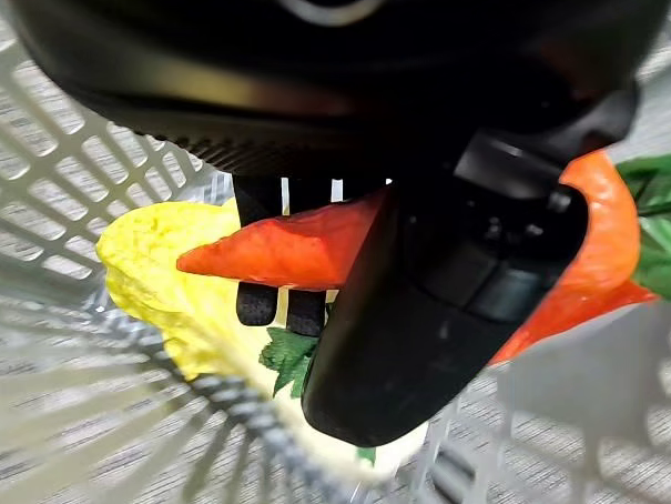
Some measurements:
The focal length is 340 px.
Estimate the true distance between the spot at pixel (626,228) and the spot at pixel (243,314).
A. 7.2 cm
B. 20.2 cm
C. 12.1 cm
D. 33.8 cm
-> C
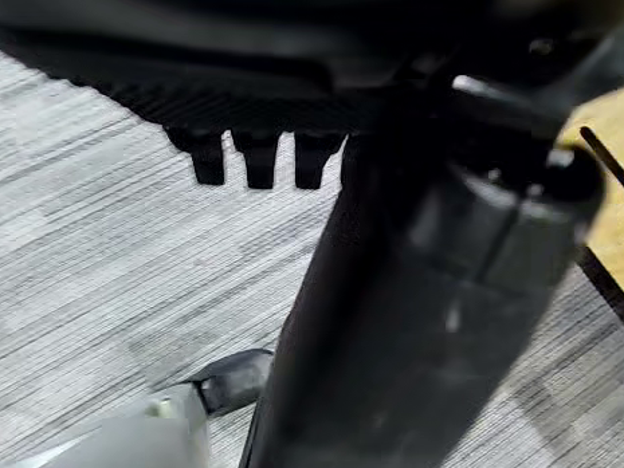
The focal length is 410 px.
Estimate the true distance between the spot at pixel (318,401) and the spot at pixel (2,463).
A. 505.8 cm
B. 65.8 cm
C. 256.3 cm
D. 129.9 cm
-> B
